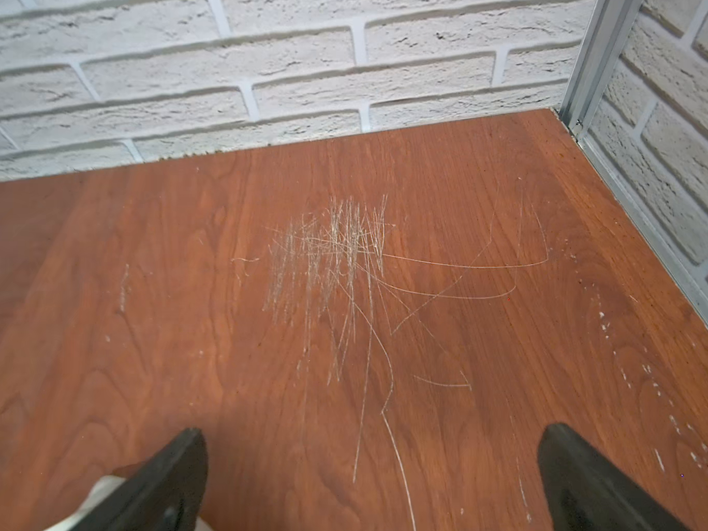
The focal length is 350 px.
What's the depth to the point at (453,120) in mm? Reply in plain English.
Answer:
I'd estimate 440 millimetres.
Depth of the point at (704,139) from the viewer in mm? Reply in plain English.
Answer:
The camera is 264 millimetres from the point at (704,139).
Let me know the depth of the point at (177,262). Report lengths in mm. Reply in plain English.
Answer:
Roughly 365 millimetres from the viewpoint.
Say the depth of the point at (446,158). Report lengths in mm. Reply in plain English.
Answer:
404 millimetres from the camera.
